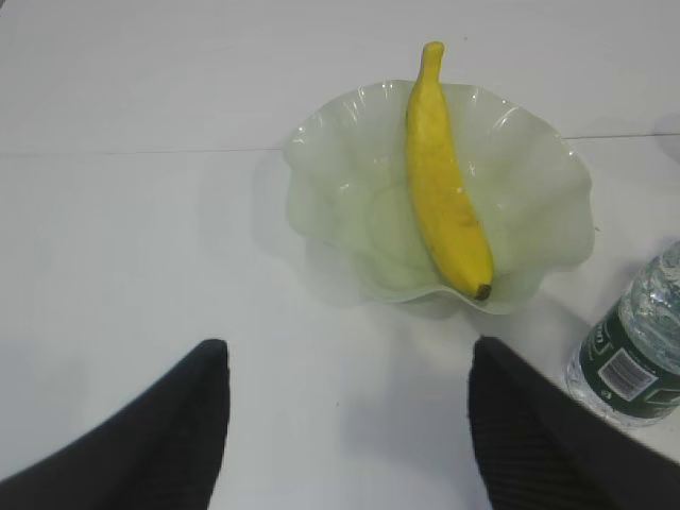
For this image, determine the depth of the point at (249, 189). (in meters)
Estimated at 0.427 m.

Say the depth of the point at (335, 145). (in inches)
Estimated at 16.3 in.

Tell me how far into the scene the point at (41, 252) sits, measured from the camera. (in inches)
It's roughly 15.0 in from the lens.

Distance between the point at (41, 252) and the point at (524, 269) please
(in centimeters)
Around 34.1 cm.

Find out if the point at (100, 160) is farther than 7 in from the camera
yes

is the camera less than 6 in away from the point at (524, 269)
no

